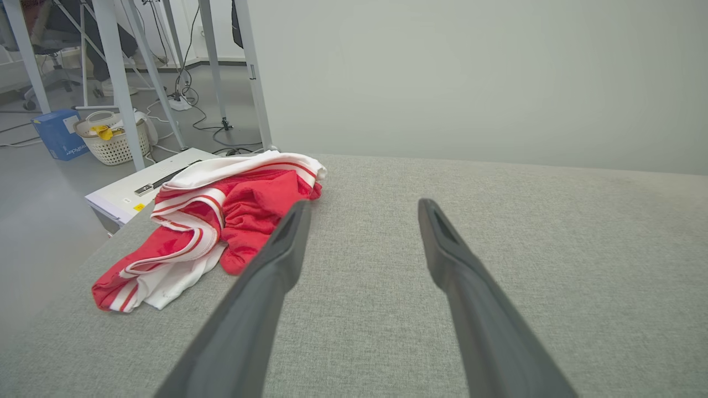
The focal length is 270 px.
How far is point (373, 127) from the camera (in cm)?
63.1
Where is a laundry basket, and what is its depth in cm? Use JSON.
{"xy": [110, 141], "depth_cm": 97.9}
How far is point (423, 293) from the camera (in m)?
0.227
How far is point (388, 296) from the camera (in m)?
0.224
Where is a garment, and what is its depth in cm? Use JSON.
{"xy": [222, 220], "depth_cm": 25.6}
